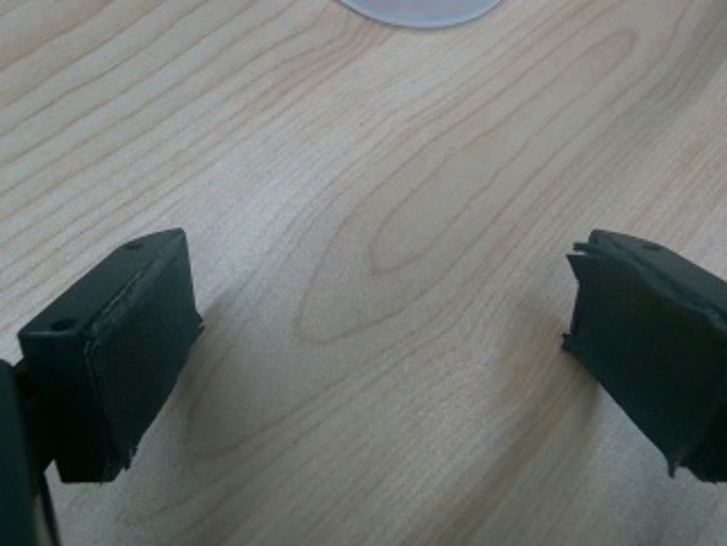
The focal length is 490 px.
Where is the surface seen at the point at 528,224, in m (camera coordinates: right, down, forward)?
(0.037, -0.011, 0.113)

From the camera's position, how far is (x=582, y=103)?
128 mm

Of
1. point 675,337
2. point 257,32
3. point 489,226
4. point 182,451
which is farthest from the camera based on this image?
point 257,32

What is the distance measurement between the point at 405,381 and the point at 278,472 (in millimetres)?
29

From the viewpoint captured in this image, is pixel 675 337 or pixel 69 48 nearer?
pixel 675 337

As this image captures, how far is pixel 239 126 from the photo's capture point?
0.12 meters

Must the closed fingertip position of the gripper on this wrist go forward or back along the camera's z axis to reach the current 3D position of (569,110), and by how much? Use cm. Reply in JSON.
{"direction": "forward", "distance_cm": 1.9}

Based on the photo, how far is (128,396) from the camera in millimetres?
69

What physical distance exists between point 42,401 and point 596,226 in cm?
11.1

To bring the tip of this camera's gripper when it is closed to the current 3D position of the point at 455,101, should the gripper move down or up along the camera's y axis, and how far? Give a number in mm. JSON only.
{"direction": "up", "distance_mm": 39}

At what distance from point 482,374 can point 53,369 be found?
73 millimetres

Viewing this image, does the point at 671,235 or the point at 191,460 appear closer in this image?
the point at 191,460

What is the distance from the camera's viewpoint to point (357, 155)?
0.12 metres

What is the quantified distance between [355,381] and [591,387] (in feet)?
0.15

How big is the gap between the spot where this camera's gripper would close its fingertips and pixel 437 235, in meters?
0.01

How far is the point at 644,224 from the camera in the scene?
0.373 ft

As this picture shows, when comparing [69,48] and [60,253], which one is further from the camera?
[69,48]

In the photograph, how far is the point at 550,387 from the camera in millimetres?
98

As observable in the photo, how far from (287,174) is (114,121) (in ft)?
0.15

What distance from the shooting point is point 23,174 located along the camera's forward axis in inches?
4.50

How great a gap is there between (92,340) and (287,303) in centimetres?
4.6

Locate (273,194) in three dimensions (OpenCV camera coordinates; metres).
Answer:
(-0.021, -0.018, 0.114)

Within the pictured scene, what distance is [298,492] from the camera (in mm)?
88

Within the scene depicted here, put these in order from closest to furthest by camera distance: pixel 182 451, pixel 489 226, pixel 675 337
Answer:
1. pixel 675 337
2. pixel 182 451
3. pixel 489 226

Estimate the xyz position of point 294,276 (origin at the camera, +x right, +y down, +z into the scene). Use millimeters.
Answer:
(-15, 1, 106)

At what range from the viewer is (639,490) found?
0.297 ft

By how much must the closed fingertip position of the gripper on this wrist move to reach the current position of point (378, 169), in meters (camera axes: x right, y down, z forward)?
(0.002, -0.020, 0.010)
